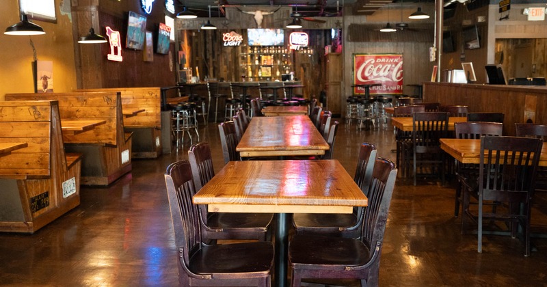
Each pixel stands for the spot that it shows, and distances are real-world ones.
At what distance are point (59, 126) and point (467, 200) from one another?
3867 mm

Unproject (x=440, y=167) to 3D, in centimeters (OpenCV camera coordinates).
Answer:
(211, 31, 606)

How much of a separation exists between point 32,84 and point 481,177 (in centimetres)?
589

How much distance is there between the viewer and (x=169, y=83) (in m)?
12.7

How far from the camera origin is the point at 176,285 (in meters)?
3.12

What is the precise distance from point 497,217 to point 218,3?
1144 cm

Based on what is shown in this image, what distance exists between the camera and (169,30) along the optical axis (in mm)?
12141

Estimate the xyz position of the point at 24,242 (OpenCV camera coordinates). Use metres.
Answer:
(-2.10, 0.83, 4.04)

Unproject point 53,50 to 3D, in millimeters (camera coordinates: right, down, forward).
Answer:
(-3313, -1406, 7219)

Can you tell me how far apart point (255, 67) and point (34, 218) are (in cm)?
1281

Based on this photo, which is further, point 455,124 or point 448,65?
point 448,65

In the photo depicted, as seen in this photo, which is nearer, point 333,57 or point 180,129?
point 180,129

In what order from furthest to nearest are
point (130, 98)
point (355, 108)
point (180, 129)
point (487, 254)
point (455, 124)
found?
point (355, 108) > point (180, 129) > point (130, 98) > point (455, 124) > point (487, 254)

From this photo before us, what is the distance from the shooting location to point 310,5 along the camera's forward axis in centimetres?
1347

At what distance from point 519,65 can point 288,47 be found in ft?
23.4

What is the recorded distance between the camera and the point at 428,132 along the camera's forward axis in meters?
5.71

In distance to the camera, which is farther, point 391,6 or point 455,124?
point 391,6

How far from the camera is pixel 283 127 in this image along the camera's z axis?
197 inches

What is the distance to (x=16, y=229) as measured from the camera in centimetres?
425

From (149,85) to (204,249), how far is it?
9.02m

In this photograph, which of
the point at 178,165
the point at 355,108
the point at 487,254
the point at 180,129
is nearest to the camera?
the point at 178,165

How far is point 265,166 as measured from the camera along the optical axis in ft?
9.83

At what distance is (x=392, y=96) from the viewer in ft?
45.8
